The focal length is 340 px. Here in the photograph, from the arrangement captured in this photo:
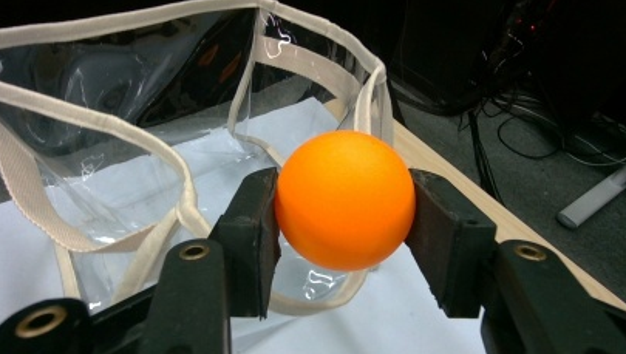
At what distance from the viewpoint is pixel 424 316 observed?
0.305m

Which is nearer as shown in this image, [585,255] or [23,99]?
[23,99]

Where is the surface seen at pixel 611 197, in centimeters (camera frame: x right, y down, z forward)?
(112.0, 7.6, 124.6)

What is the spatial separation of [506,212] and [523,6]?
1.471 meters

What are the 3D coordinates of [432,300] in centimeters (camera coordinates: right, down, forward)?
(11.2, 11.7, 31.6)

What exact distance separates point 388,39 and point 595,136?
1.045 m

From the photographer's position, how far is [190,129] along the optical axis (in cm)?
37.2

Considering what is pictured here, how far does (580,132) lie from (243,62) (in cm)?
176.0

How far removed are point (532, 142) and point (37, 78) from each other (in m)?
1.709

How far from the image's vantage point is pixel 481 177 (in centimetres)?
132.6

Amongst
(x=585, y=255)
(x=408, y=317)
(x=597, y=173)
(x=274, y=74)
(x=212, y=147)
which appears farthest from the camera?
(x=597, y=173)

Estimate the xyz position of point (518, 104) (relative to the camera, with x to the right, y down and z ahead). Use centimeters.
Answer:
(102.5, -36.2, 165.8)

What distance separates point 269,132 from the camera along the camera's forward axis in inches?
18.14

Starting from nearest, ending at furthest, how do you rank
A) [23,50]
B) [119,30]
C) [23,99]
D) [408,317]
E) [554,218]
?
1. [23,99]
2. [23,50]
3. [119,30]
4. [408,317]
5. [554,218]

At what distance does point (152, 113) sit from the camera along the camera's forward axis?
30.6 centimetres

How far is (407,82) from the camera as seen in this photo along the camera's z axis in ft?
5.394

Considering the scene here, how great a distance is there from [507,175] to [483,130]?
0.272 metres

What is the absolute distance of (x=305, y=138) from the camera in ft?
1.504

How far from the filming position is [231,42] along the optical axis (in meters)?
0.314

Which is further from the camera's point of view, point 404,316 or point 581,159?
point 581,159

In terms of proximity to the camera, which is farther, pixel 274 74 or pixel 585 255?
pixel 585 255

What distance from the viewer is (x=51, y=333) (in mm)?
51

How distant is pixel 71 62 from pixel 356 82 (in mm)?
206
